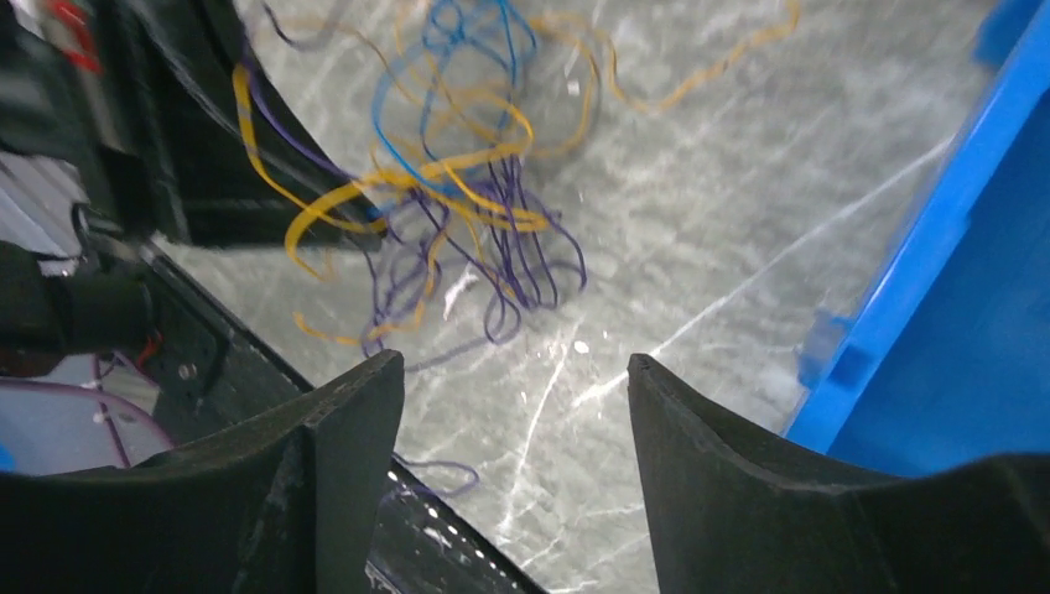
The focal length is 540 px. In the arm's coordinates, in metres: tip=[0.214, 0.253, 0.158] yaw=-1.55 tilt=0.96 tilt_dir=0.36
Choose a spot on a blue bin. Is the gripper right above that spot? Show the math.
Blue bin: pixel (924, 371)
Where the gripper would land: (647, 332)
Error right in the image ≈ 0.121 m
Error up in the image ≈ -0.015 m
Image right, in the arm's axes = (cos(yaw), sin(yaw)) = (cos(-1.55), sin(-1.55)) = (0.021, -1.000)
Image up, in the arm's axes = (-sin(yaw), cos(yaw)) = (1.000, 0.021)
Move = error right * image right + error up * image up = 0.121 * (0.021, -1.000) + (-0.015) * (1.000, 0.021) = (-0.012, -0.121) m
Goal = tip + move = (0.214, 0.253) + (-0.012, -0.121) = (0.202, 0.132) m
Distance to move = sqrt((-0.012)^2 + (-0.121)^2) = 0.122 m
Lined up (within 0.02 m)? 0.122 >= 0.02, so no
